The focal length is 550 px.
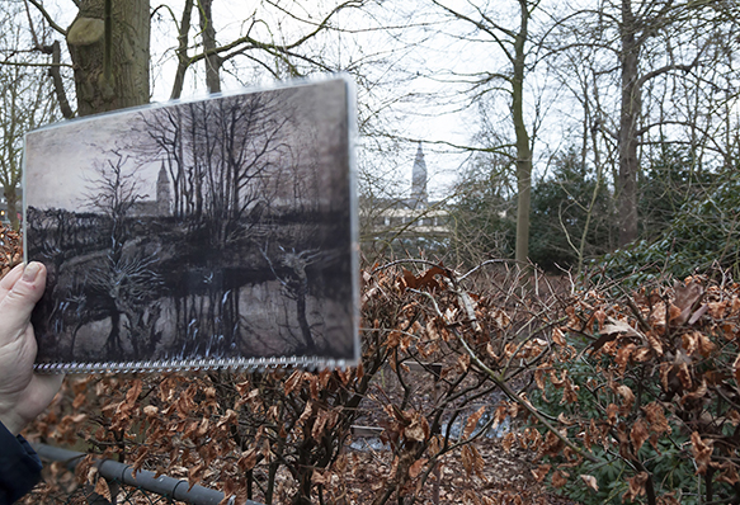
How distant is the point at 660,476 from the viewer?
13.3 feet

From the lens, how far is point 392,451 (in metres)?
1.54

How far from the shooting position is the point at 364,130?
611 centimetres

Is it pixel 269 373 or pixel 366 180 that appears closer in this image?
pixel 269 373

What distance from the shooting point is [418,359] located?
167 cm

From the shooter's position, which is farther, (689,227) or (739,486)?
(689,227)

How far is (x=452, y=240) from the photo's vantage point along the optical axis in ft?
26.3

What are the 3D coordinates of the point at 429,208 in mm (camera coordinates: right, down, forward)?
(819, -602, 7551)

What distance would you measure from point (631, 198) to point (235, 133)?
1073 cm

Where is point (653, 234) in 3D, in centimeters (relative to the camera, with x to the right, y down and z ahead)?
(478, -31, 929)

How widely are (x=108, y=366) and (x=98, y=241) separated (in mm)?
242

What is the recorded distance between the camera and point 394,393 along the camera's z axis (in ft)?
7.54

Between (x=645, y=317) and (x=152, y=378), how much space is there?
1621 mm

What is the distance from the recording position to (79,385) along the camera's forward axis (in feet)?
5.84

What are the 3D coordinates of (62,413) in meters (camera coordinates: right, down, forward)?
(-0.98, 0.51, 1.72)

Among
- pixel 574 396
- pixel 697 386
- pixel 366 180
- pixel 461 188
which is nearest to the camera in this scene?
pixel 697 386

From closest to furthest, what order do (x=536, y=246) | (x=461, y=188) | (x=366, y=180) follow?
(x=366, y=180)
(x=461, y=188)
(x=536, y=246)

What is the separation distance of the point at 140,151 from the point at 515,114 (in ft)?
38.7

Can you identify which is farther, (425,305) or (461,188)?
(461,188)

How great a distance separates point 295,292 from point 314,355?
112 millimetres

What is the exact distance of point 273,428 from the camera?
72.3 inches

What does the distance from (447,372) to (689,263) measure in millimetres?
6084

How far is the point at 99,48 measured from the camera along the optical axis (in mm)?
3542
